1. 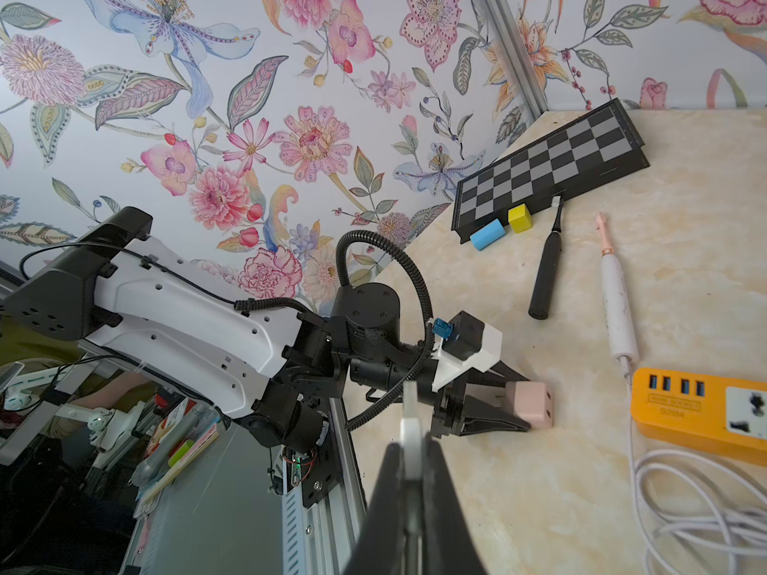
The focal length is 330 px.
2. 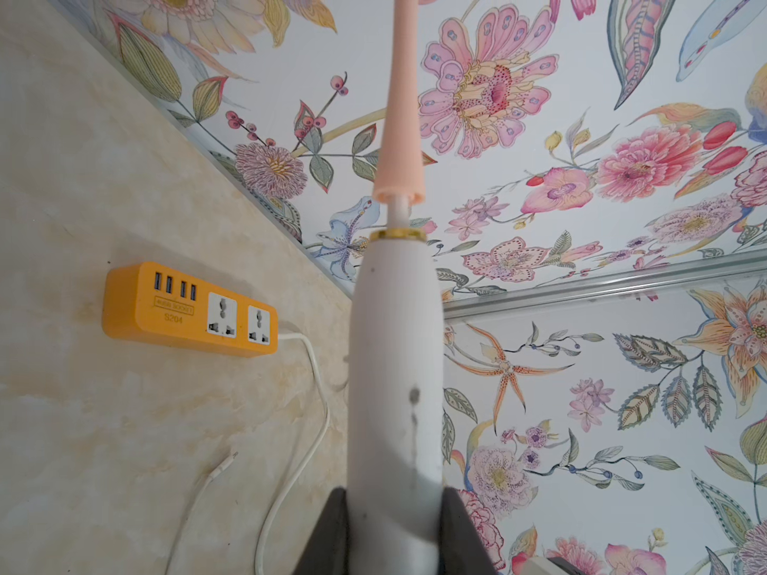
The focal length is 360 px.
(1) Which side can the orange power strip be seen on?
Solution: left
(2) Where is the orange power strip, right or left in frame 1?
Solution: right
